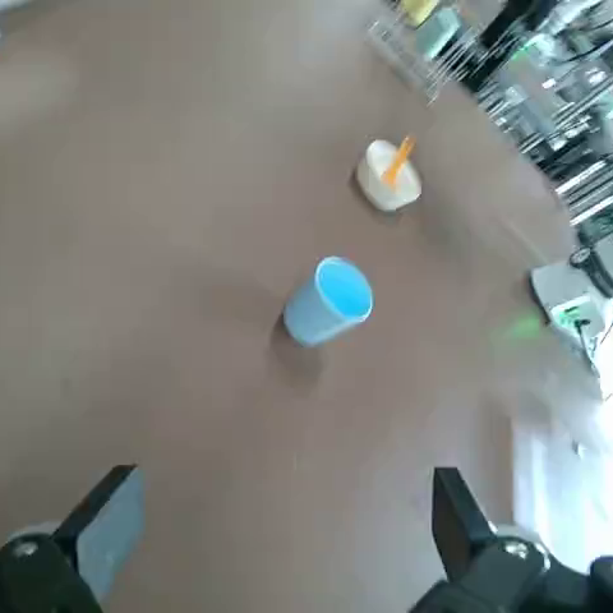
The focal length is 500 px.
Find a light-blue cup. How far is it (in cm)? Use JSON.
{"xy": [318, 316], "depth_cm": 53.2}
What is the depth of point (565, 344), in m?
1.063
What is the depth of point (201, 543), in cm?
40.5
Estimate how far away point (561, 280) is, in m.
1.040
